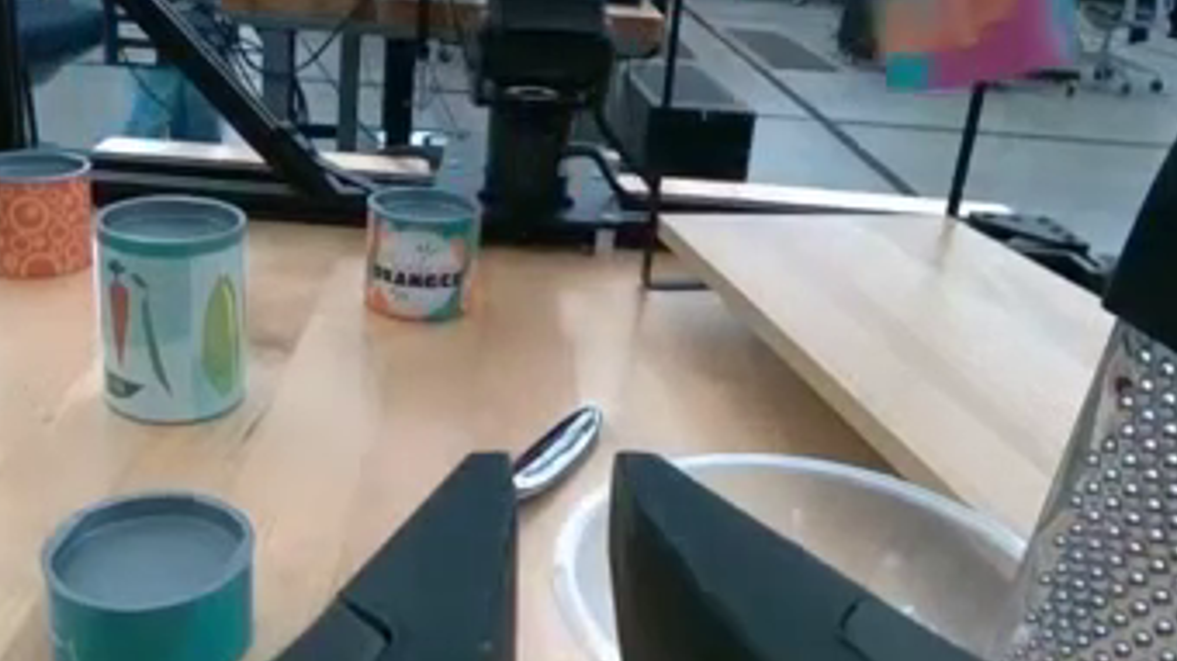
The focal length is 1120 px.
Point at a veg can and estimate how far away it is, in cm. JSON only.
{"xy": [174, 240], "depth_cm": 46.7}
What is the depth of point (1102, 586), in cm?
20.4
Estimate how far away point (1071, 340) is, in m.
0.529
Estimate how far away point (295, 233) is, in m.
0.742
